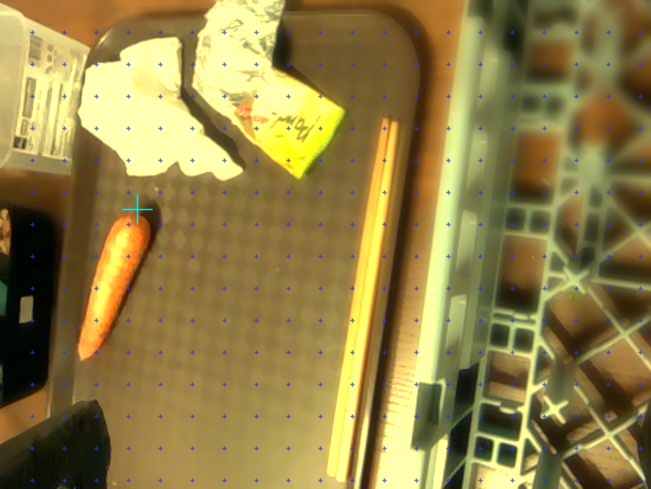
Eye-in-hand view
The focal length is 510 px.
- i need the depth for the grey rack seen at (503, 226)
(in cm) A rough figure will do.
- 28 cm
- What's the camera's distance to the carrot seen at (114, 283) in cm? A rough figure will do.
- 42 cm
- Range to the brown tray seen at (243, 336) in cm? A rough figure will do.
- 38 cm
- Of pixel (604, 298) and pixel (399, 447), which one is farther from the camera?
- Pixel (399, 447)
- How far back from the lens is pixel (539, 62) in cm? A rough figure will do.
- 28 cm
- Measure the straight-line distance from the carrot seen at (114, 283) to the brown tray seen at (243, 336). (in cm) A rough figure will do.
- 12 cm
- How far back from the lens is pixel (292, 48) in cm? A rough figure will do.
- 37 cm
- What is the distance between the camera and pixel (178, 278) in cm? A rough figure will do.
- 41 cm
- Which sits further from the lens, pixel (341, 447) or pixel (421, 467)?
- Pixel (341, 447)
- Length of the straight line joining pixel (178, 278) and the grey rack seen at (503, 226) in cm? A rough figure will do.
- 25 cm
